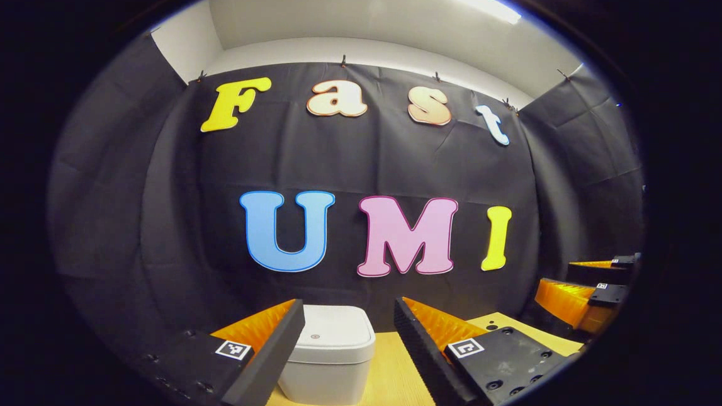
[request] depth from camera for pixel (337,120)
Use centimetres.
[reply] 69.0
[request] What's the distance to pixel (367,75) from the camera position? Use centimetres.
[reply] 74.6
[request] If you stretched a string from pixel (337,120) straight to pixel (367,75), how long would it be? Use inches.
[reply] 13.3
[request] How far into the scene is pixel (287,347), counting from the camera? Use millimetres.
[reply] 83
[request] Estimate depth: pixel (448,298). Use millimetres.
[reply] 660
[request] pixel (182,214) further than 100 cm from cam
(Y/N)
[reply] N
